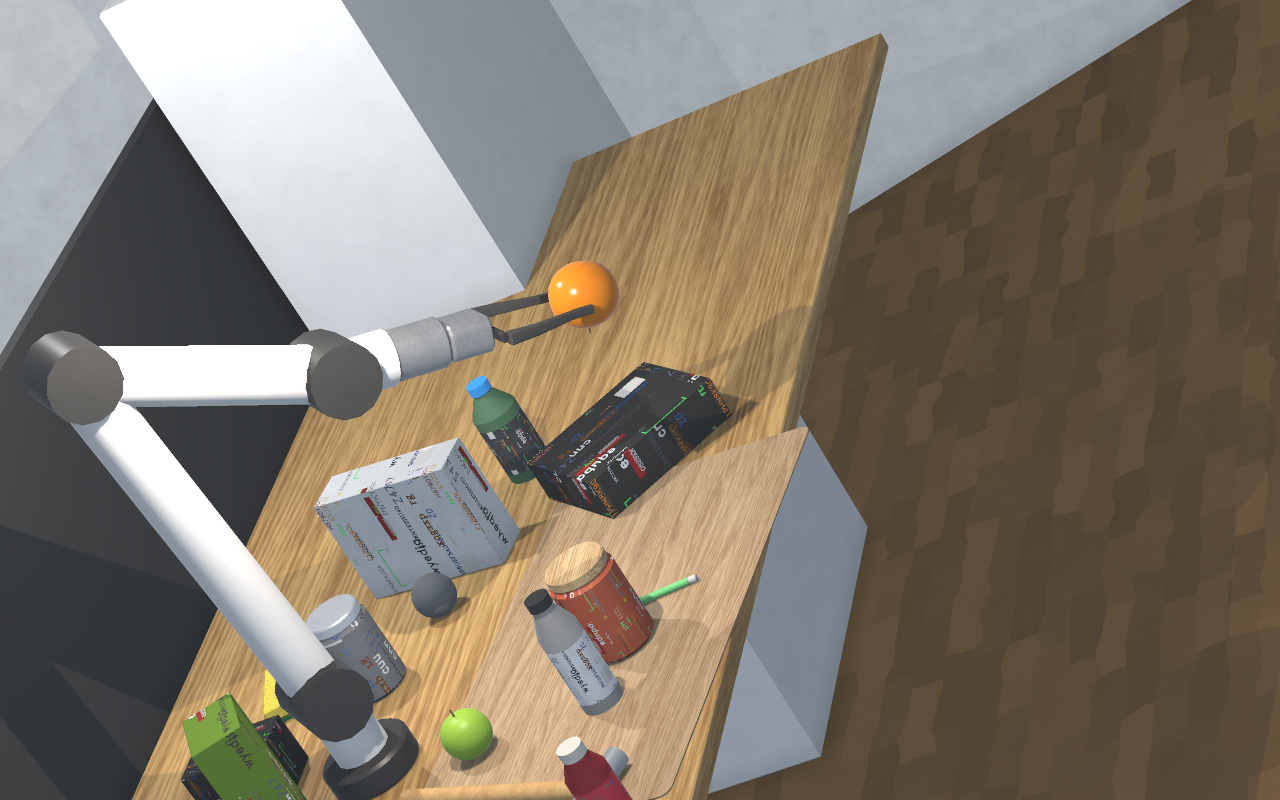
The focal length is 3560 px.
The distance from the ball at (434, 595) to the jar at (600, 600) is 0.39m.
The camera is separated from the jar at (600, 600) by 4.05m.
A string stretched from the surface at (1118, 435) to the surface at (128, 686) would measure 1.97m.
